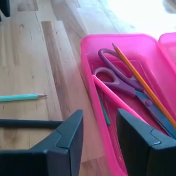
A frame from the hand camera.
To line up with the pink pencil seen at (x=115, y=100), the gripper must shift right.
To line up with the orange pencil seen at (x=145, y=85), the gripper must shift right.
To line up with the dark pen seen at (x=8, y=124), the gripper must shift left.
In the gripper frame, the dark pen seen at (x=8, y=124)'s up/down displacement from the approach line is 5.3 centimeters down.
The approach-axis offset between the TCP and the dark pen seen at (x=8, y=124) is 7.0 centimeters.
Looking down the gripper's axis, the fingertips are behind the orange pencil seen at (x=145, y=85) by 13.6 centimeters.
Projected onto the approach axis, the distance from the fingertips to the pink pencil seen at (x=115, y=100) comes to 10.9 centimeters.
